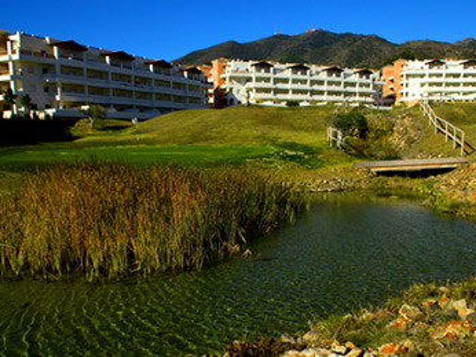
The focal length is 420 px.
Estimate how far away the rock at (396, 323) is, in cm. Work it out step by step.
Edge pixels: (388, 324), (407, 324)
True span ≈ 32.4 cm
Span in the image = 407 − 388 = 19 px
Distance from the camera = focal length × true span / span in the image = 420 × 32.4 / 19 = 716.2 cm
